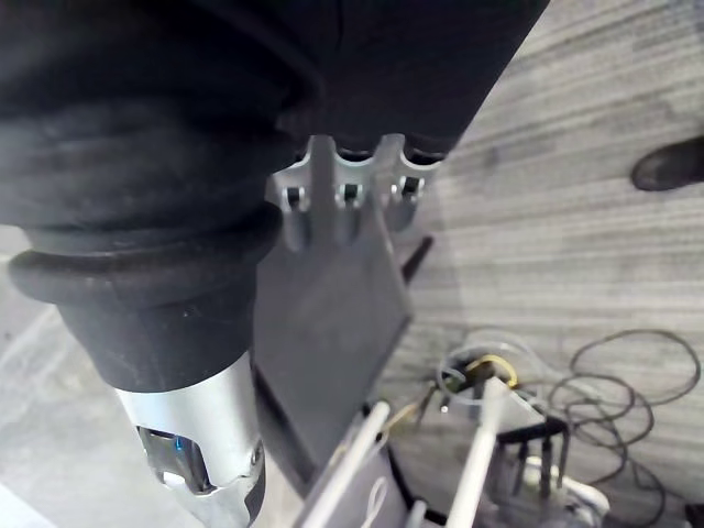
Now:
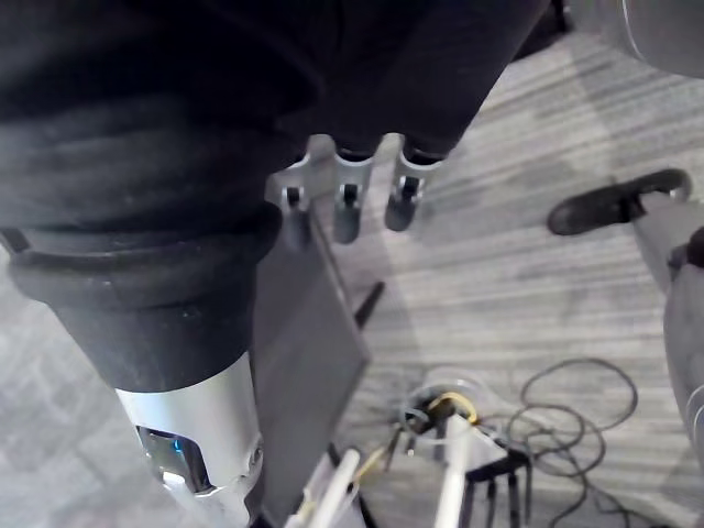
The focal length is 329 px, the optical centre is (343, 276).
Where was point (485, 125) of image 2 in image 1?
[571, 56]
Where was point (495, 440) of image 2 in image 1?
[533, 406]
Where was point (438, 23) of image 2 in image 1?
on the gripper
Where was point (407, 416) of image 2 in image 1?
[444, 375]
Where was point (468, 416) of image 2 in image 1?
[507, 380]
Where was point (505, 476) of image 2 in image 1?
[539, 441]
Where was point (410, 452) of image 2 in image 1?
[444, 409]
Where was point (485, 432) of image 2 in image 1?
[524, 397]
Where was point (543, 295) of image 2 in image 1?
[614, 258]
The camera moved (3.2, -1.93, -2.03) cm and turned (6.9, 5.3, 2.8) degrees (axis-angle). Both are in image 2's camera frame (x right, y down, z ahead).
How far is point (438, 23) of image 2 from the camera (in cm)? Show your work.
Same point in image 1: it moves with the camera, so can't triangulate
Depth by eye ≈ 5.8 cm
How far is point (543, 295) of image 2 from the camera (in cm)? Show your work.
Same point in image 1: (614, 258)
Lens distortion: small
Corrected for the turn = (614, 258) rotated by (-6.9, -5.3, -2.8) degrees = (566, 286)
Disparity in x = 566 - 543 = 23 px
Pixels from centre = 566 - 343 = 223 px
Depth = (focal length · move right - pixels from centre · move ahead) / disparity = (329 · 3.2 - 223 · (-2.03)) / 23 = (1052.8 - (-452.69)) / 23 = 1505.49 / 23 = 65.5 cm
